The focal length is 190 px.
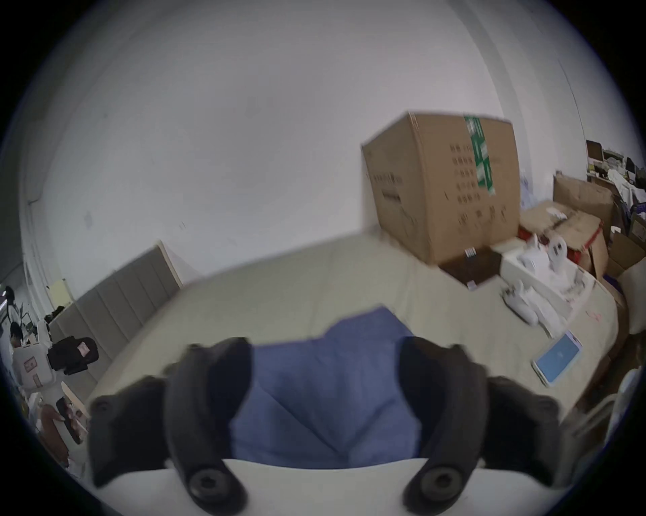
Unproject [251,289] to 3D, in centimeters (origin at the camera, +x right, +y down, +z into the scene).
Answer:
(-31.9, 14.0, 81.2)

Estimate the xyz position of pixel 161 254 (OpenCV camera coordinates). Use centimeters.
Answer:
(-116.5, -2.8, 106.0)

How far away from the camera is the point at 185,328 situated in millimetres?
632

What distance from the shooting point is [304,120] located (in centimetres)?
89.3

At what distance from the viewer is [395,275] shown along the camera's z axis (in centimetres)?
61.1

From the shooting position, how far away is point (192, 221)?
106.9 centimetres

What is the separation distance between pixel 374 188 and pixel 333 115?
49.1 centimetres

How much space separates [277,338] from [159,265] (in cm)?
116.7

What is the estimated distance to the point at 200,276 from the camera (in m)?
1.213

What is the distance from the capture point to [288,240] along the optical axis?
1.153 m

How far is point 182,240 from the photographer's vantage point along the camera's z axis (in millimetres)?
1107

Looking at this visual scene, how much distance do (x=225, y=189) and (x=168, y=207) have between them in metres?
0.483

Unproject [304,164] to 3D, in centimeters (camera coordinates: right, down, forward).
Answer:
(-10.1, -53.0, 99.5)

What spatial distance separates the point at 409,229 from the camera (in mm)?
694

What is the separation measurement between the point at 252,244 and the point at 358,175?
0.768 m

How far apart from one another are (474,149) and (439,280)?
45.9cm

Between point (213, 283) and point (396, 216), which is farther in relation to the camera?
point (213, 283)

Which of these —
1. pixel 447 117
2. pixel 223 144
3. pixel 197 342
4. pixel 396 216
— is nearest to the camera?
pixel 447 117

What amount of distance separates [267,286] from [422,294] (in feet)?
1.984

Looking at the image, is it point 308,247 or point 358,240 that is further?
point 308,247

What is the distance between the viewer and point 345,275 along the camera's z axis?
703 mm

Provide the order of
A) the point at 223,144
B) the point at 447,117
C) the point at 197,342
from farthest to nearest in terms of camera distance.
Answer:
the point at 223,144
the point at 197,342
the point at 447,117

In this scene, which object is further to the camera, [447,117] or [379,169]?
[379,169]
